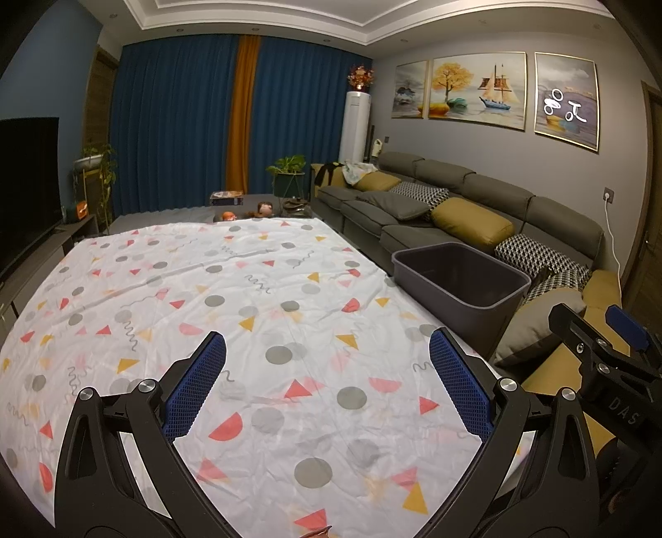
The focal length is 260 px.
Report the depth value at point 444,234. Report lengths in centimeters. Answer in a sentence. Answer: Looking through the camera, point 444,234 is about 177.6 cm away.
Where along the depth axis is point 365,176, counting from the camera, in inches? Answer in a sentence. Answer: From where the picture was taken, point 365,176 is about 107.0 in away.
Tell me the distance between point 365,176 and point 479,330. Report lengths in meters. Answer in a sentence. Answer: A string stretched from point 365,176 to point 479,330 would measure 2.635 m.
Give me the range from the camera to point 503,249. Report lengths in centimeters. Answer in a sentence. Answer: The camera is separated from point 503,249 by 135.0 cm.
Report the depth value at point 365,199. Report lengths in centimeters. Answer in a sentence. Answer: The z-distance from the camera to point 365,199 is 224.9 cm.
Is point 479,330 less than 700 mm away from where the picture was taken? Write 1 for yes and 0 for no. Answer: 1
